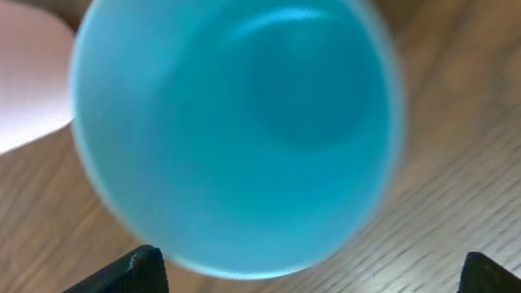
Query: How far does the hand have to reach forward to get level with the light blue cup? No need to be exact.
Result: 83 millimeters
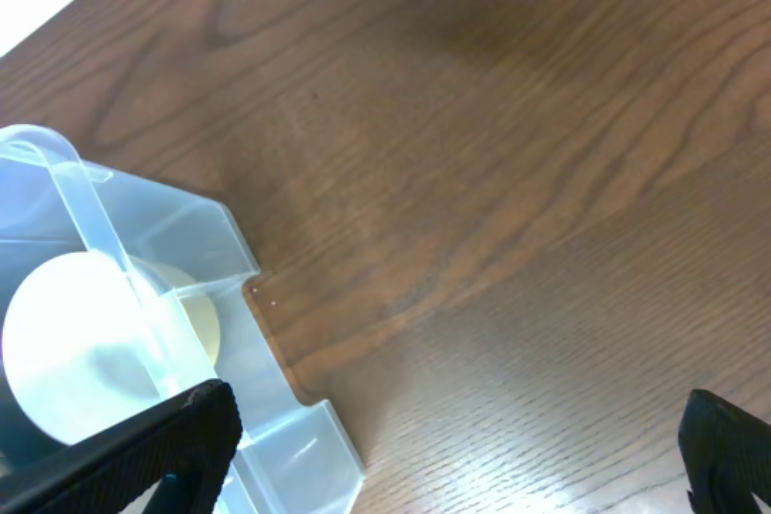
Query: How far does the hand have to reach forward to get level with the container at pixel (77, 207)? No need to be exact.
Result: 126 millimeters
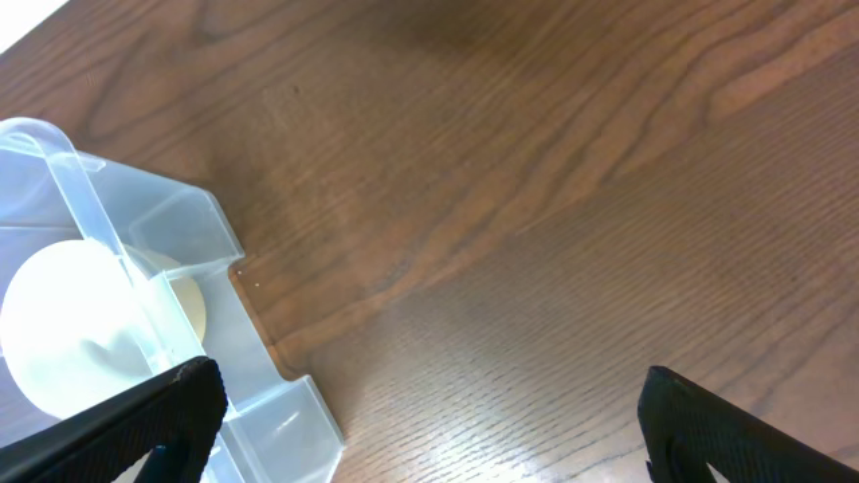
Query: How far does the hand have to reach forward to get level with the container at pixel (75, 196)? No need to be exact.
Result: 126 millimeters
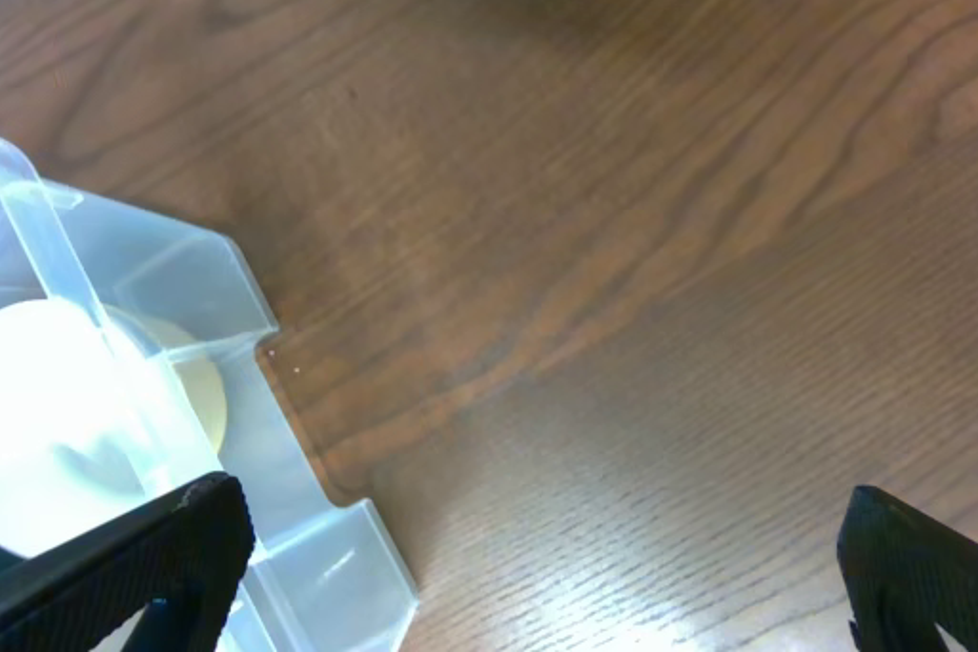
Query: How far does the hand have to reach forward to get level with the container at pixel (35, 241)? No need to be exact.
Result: 126 millimeters
